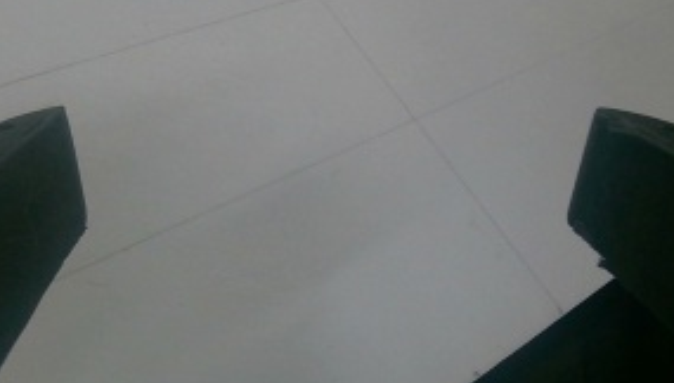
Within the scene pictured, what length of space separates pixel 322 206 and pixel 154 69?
10.1cm

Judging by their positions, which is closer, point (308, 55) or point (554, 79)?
point (308, 55)

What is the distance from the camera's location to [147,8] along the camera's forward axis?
24.7 cm

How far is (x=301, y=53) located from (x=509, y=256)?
0.138 m

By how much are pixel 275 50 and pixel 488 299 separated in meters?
0.152

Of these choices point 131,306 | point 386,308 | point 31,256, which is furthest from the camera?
point 386,308

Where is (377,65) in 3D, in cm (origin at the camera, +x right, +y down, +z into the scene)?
(2.0, -6.6, 26.6)

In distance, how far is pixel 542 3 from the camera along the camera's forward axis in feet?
1.059

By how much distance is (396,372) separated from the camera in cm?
19.6

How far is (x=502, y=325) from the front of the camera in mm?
216

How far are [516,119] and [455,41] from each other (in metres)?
0.056

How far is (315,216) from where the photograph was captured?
0.713 feet

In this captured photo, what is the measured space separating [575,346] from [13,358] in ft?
0.699

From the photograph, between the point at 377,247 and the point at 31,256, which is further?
the point at 377,247

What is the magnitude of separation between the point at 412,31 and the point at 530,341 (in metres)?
0.167

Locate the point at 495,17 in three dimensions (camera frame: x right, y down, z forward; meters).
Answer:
(0.092, -0.102, 0.306)

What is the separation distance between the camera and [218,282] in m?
0.194

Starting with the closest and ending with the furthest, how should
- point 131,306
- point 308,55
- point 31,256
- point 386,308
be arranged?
point 31,256 < point 131,306 < point 386,308 < point 308,55

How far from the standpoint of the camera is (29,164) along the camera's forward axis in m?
0.072

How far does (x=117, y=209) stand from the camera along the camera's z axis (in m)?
0.196

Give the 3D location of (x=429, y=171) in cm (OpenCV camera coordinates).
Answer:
(4.2, -1.0, 24.3)

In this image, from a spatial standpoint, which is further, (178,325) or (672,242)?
(178,325)

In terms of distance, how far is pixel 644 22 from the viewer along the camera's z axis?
0.337 meters
